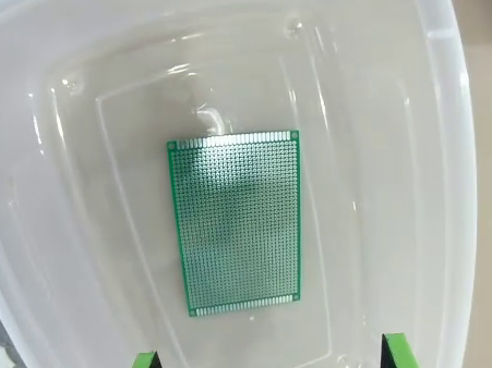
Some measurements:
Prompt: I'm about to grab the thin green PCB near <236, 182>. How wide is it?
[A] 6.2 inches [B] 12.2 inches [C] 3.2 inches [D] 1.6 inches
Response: C

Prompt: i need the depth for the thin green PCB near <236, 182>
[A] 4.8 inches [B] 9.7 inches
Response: B

